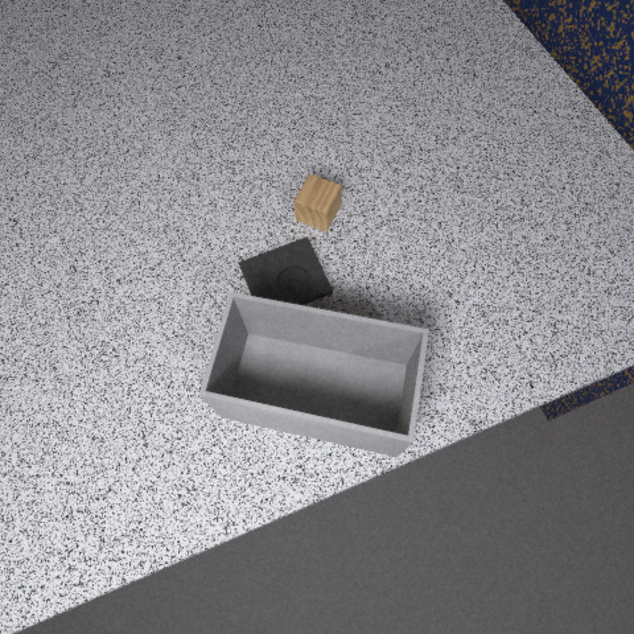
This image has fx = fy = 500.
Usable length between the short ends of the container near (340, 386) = 0.133 m
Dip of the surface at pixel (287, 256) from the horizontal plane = 0°
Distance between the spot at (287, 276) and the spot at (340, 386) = 0.108 m
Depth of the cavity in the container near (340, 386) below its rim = 0.074 m
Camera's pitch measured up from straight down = 22°
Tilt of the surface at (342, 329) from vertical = 0°
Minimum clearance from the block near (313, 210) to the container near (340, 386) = 0.108 m
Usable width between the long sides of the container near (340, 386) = 0.069 m
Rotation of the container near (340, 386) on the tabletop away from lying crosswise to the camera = 12°
